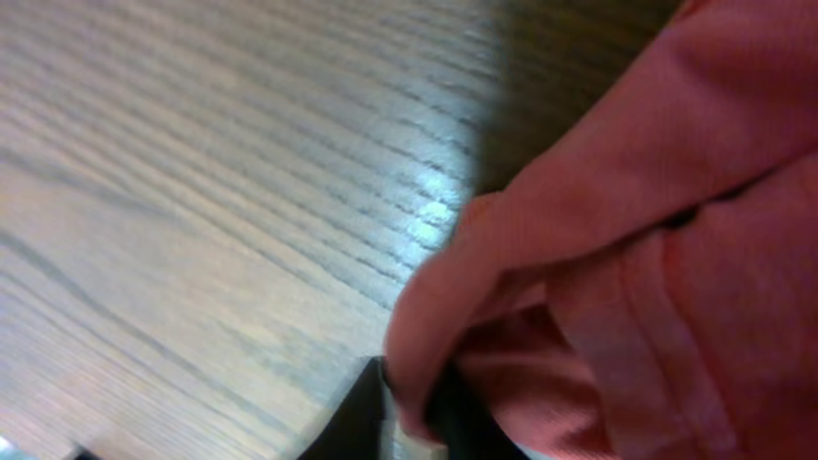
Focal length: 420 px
- Is the red cloth at (620, 318) on the left or right of the gripper as seen in the photo?
- Right
